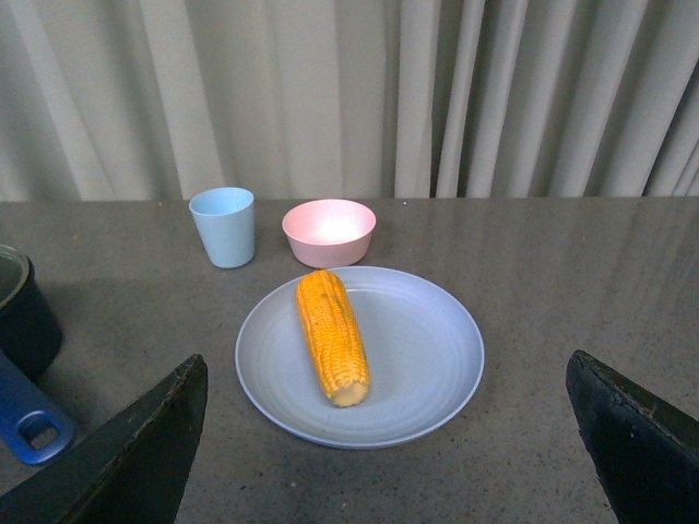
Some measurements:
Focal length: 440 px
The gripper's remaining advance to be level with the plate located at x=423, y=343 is 25 cm.
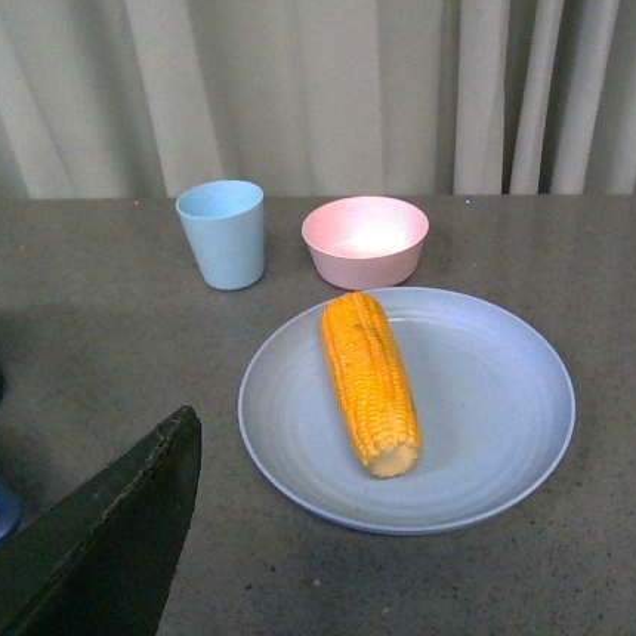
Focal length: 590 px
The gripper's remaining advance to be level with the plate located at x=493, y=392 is 25 cm.
